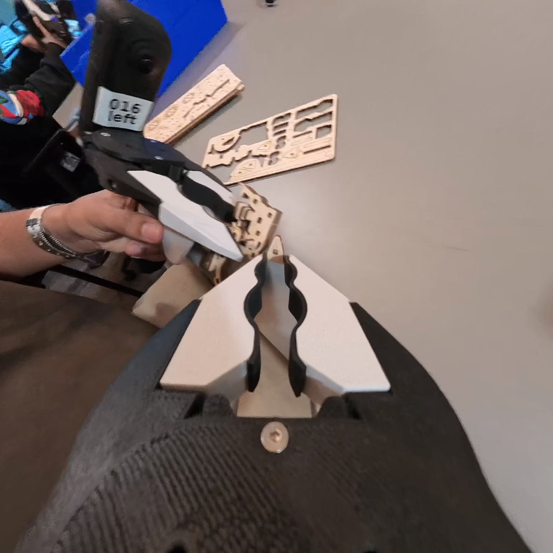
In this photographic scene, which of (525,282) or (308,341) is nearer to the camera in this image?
(308,341)

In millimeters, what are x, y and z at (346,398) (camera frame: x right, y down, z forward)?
(19, 33, 62)

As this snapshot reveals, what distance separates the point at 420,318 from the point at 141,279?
157.4 centimetres

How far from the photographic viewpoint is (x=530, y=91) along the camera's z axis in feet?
0.541

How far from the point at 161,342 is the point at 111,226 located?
164mm

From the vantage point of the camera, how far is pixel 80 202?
0.207 metres

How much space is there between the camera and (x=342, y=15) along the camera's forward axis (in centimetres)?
30.1

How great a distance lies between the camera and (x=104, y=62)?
157mm

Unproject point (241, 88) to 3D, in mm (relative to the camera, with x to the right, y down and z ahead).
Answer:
(-50, -267, 329)

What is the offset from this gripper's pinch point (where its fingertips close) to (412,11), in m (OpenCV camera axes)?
(0.145, -0.269, 0.096)

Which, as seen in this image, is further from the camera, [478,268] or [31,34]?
[31,34]

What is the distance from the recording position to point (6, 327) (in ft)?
0.707

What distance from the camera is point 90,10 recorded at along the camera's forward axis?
2.554ft

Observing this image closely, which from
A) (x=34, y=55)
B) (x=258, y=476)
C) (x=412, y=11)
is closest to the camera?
(x=258, y=476)

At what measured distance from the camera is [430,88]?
201 millimetres

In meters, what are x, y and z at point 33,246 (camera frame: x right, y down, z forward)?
(-0.267, -0.033, 0.255)

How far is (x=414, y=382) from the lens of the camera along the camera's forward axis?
0.213 feet

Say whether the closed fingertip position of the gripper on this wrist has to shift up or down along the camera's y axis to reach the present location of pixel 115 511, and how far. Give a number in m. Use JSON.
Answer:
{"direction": "down", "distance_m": 0.055}

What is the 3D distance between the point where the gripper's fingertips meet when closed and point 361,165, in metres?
0.120

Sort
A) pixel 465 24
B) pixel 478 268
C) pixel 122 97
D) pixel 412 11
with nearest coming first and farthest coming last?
pixel 478 268 < pixel 122 97 < pixel 465 24 < pixel 412 11

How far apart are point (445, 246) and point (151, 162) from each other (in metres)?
0.225

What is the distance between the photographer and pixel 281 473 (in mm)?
45

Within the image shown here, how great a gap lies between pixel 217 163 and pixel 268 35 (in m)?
0.262

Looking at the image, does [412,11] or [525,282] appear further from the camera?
[412,11]

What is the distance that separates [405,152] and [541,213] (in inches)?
3.79

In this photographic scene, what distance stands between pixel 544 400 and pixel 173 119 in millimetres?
487

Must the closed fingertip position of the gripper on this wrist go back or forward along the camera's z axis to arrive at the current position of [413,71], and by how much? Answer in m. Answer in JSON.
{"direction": "forward", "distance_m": 0.064}
